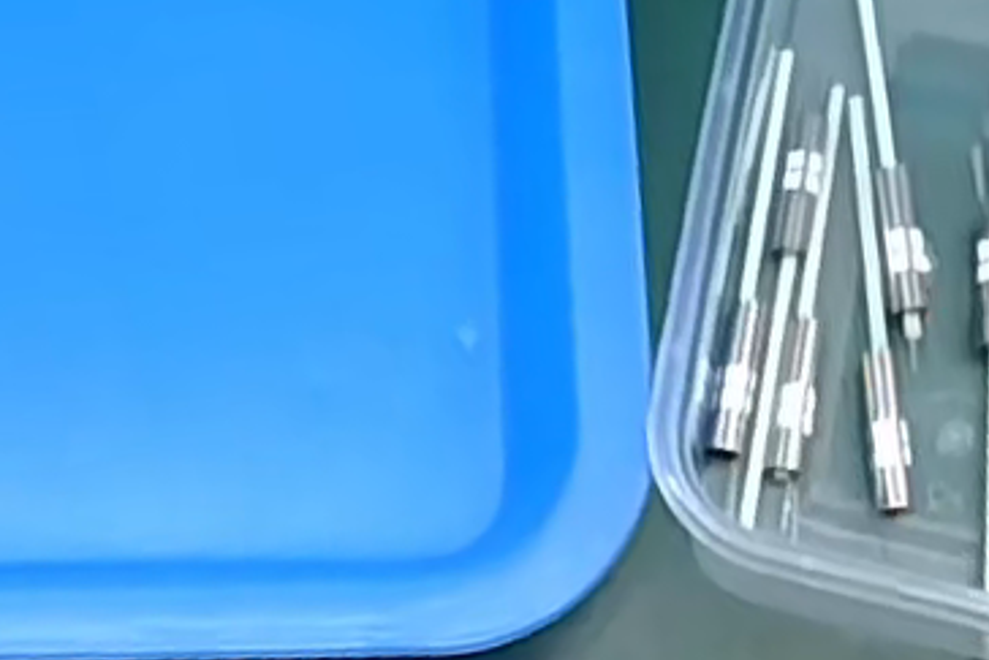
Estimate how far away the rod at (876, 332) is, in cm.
28.1
